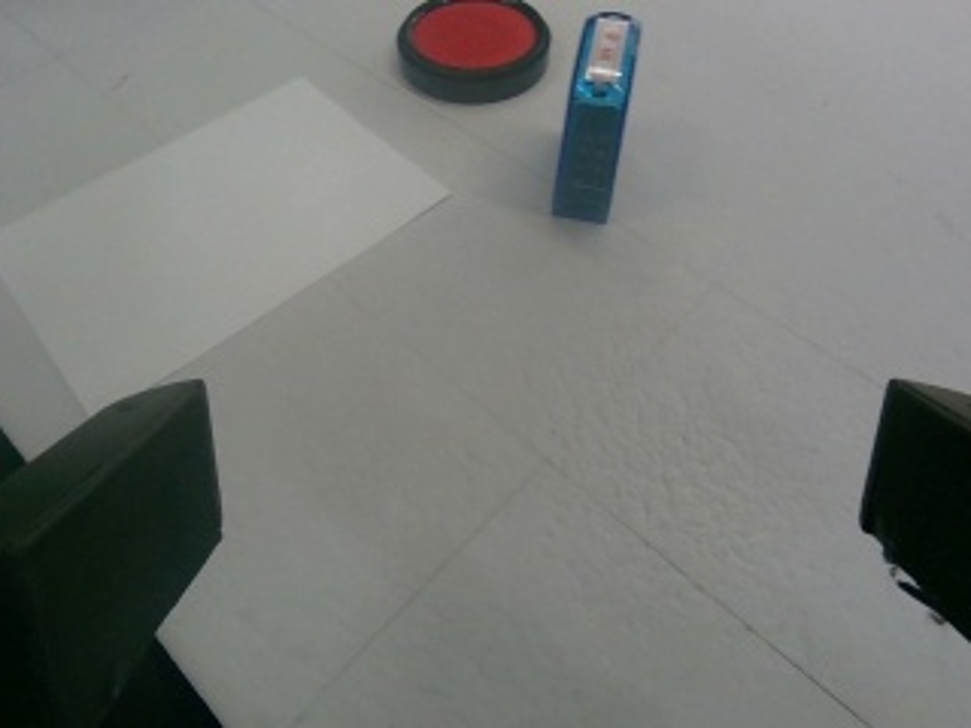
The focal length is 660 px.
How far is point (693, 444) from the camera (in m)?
0.198
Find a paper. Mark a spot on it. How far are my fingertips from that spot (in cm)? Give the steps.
Where the fingertips would meet: pixel (530, 413), depth ≈ 11.2 cm
Paper: pixel (174, 250), depth ≈ 24.4 cm
Forward = object depth - fingertip depth = 24.4 - 11.2 = 13.2 cm
Right of the fingertips ≈ -12.2 cm
Down from the fingertips ≈ -5.1 cm
Straight-line distance = √(forward² + right² + down²) = √(13.2² + (-12.2)² + (-5.1)²) = 18.7 cm
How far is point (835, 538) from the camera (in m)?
0.182
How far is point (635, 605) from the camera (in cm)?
17.4
